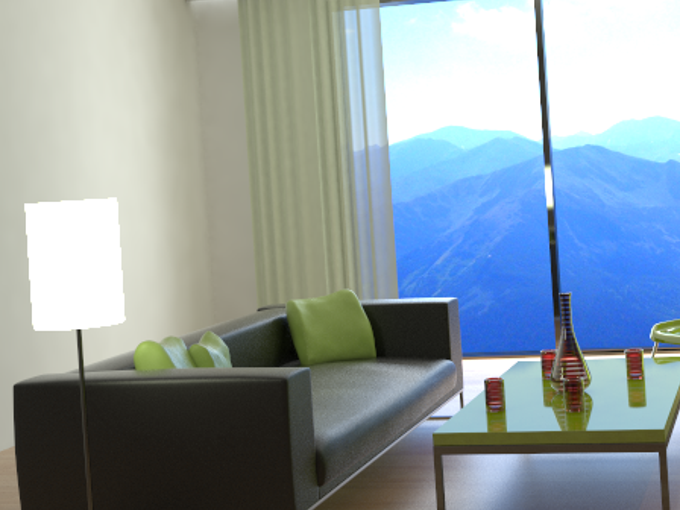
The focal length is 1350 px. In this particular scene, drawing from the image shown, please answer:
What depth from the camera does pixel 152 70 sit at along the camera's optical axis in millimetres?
8797

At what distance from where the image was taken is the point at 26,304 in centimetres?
726

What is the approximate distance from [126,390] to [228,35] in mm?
5160

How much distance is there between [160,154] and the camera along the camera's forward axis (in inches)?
349

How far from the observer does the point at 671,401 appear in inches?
197

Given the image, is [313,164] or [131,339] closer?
[131,339]

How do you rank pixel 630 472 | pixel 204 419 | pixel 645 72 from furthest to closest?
pixel 645 72
pixel 630 472
pixel 204 419

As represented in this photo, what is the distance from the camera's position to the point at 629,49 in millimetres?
14601

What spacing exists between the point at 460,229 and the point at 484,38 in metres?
2.16

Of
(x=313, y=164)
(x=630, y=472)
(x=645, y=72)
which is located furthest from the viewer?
(x=645, y=72)

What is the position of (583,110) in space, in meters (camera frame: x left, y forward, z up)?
(-2.71, 14.77, 1.61)

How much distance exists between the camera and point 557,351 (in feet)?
17.7

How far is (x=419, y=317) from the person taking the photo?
22.0ft

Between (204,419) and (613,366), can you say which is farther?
(613,366)

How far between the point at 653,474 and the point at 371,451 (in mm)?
1146

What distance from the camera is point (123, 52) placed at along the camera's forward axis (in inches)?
332

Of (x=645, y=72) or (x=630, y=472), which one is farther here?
(x=645, y=72)

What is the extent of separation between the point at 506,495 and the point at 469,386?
2699 millimetres

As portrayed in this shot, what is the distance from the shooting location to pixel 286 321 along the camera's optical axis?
668cm

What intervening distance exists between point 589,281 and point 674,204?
127 centimetres

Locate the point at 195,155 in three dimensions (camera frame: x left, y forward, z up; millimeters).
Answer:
(998, 9383, 690)

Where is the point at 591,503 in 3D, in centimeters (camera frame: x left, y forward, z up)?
(-93, 499, -92)

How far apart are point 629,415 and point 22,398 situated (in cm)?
213
